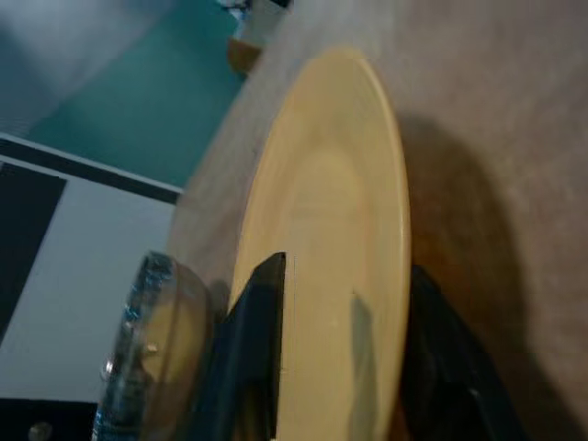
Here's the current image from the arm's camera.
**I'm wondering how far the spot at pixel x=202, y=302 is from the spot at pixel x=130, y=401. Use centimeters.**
7.7 centimeters

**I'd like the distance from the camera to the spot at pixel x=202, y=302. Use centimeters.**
27.8 centimeters

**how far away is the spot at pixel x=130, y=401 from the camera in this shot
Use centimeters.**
24.3 centimeters

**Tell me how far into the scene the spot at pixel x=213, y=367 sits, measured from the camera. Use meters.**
0.070 meters

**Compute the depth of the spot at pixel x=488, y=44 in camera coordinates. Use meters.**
0.131 meters

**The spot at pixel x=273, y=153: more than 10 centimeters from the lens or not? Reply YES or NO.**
YES

